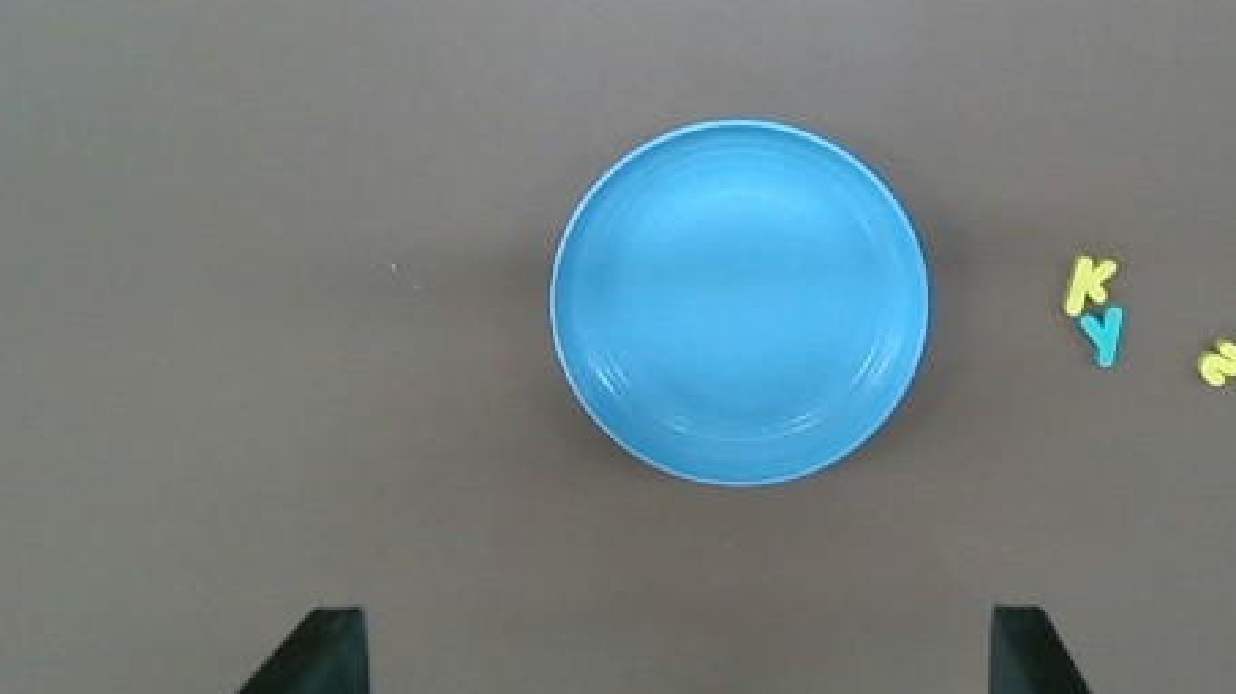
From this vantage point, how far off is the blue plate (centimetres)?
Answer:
roughly 57.1 centimetres
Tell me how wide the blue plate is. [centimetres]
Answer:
roughly 19.7 centimetres
